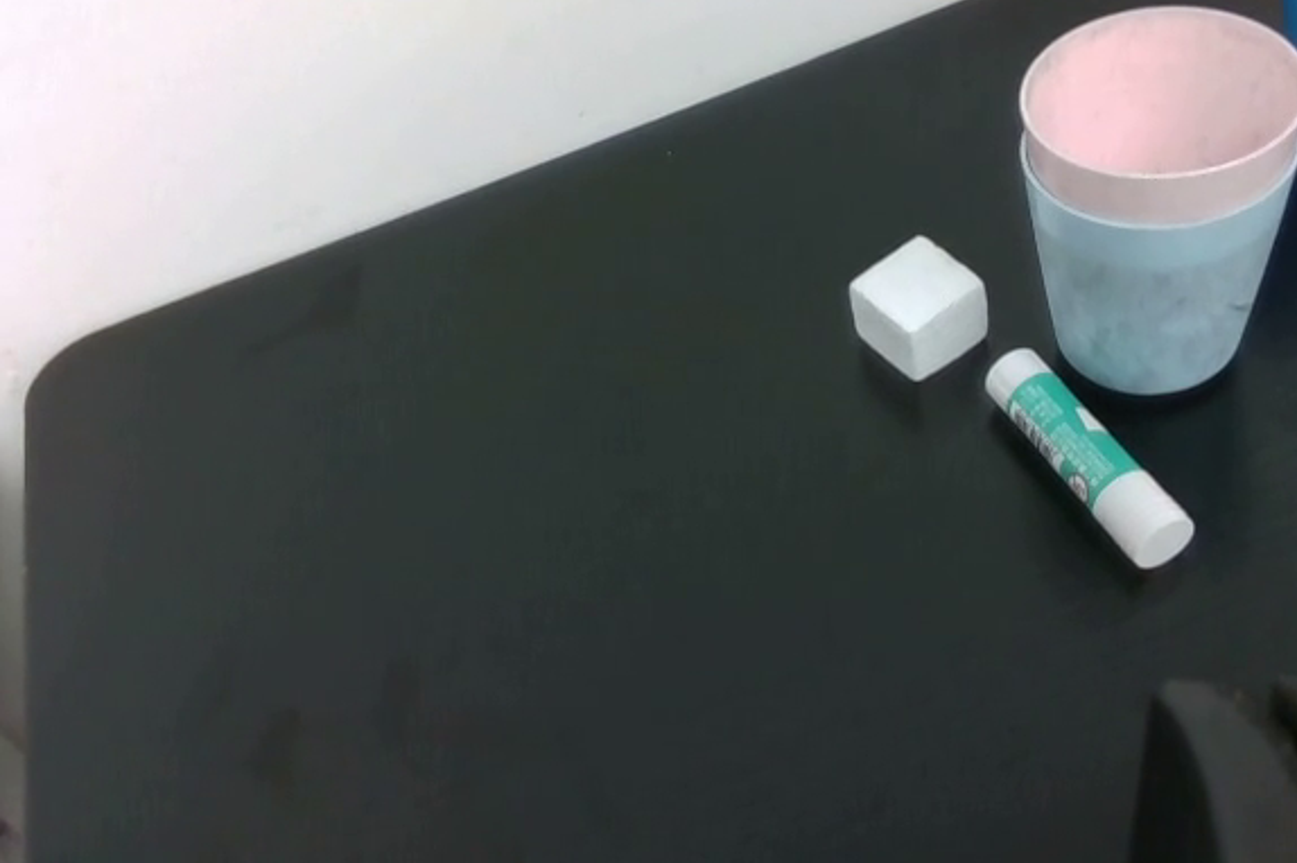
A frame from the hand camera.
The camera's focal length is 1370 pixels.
In standard image coordinates, is the x value of the light blue cup at 1153,303 less than half the image width? no
Trimming one side off the image so that the pink cup at 1162,114 is cut out, which side goes, the right or left? right
Taking image rows numbered from the bottom, is the row of the pink cup at 1162,114 minus the row of the light blue cup at 1153,303 positive or negative? positive
